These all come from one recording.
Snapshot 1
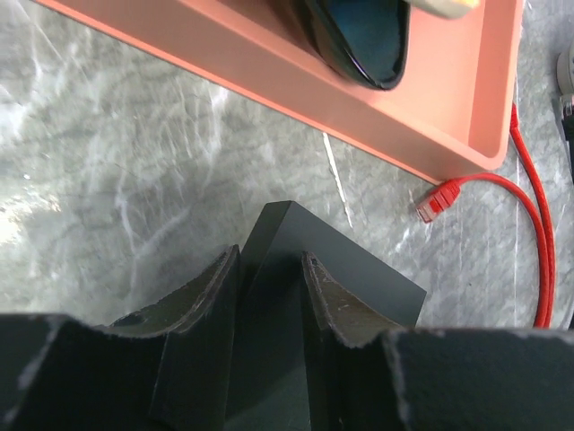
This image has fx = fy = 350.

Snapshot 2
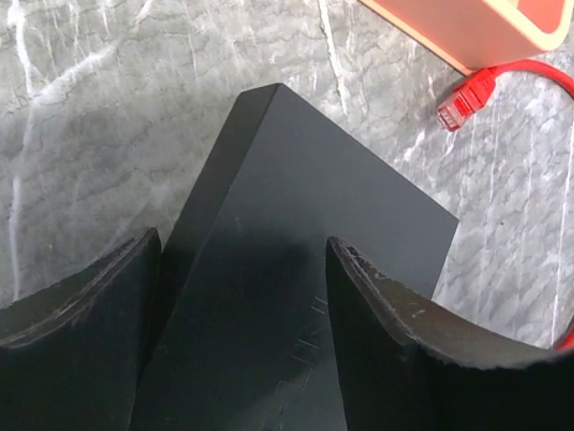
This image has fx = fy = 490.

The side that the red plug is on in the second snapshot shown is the right.
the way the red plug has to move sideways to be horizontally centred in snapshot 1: left.
